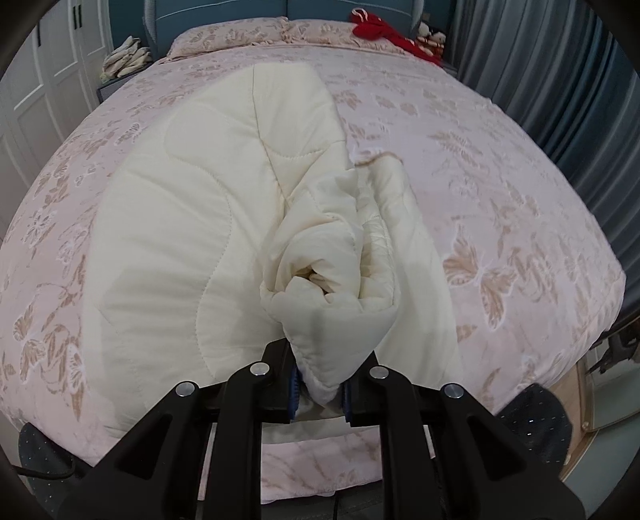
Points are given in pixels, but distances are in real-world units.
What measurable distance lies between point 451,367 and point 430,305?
4.7 centimetres

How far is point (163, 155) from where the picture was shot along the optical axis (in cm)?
15.3

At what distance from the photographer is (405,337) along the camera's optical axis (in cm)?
14.3

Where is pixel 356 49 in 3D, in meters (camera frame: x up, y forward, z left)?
(1.117, 0.942, -0.193)

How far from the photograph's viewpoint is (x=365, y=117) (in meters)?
0.421

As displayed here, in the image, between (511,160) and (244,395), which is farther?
(511,160)

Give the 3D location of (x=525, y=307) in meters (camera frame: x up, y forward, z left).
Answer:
(-0.058, 0.218, -0.249)

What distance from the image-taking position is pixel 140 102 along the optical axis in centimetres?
47.8

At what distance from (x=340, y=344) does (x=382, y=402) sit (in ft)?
0.076

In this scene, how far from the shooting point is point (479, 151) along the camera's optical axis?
0.423 metres

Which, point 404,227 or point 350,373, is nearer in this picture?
point 350,373

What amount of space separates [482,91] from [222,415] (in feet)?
6.491

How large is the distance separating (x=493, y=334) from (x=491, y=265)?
0.090 metres

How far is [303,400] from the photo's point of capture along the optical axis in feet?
0.282

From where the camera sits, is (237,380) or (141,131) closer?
(237,380)

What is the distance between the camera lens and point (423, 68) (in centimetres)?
88.5

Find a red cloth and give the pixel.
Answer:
(376, 24)

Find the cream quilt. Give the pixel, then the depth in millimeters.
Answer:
[224, 223], 154 millimeters

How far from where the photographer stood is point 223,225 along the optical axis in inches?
6.05
